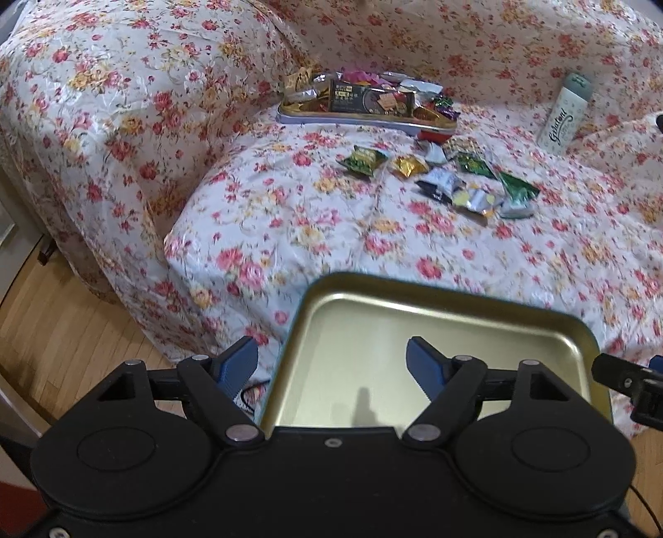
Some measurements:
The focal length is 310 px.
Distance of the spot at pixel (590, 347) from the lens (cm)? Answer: 23.7 cm
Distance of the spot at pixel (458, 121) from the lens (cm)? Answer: 51.8 cm
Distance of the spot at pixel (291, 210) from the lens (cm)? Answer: 34.5 cm
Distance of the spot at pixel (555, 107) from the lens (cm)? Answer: 43.9 cm
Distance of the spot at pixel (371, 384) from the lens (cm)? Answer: 24.6 cm
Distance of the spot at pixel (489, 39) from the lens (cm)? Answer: 40.0 cm
